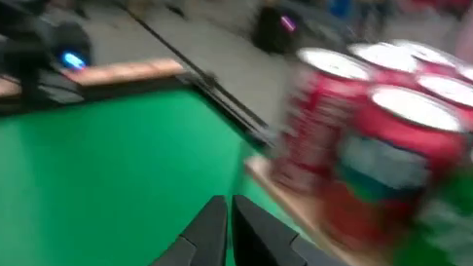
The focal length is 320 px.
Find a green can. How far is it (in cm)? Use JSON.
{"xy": [462, 239], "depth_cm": 16.0}
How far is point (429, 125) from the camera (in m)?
0.188
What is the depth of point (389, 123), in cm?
19.6
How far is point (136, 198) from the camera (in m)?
0.477
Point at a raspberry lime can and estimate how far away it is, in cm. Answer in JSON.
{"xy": [402, 148], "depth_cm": 19.6}
